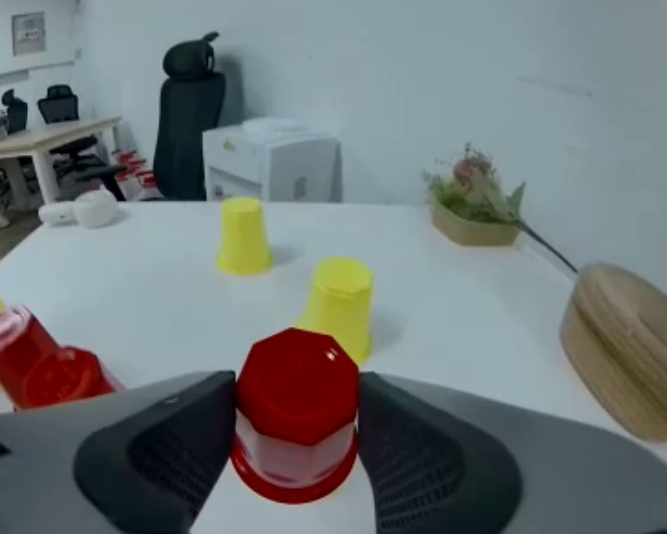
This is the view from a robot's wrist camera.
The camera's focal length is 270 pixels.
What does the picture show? A gripper holds an upside-down red cup over a white table with yellow cups, other red cups and a plant arrangement, with office chairs in the background.
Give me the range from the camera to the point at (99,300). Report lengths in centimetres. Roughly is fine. 24
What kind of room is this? An office-like room
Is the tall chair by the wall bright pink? No, it's black.
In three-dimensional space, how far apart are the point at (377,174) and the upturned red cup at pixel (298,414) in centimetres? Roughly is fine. 75
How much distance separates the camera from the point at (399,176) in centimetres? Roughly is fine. 72
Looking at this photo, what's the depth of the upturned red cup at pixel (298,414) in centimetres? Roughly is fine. 9
